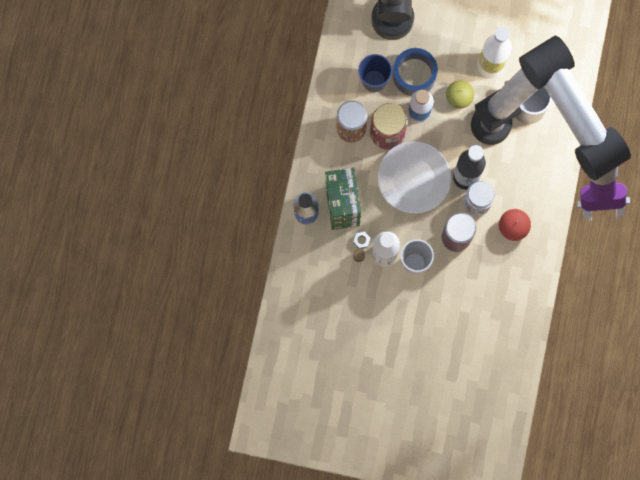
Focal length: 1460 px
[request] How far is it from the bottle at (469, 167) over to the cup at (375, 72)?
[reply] 0.36 m
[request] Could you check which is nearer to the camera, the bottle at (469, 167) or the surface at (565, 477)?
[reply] the bottle at (469, 167)
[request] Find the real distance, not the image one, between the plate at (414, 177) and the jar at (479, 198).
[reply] 0.18 m
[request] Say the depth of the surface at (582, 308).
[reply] 4.03 m
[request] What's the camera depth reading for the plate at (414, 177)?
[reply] 3.24 m
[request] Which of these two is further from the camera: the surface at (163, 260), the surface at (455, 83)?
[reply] the surface at (163, 260)
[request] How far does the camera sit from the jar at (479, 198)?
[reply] 3.13 m
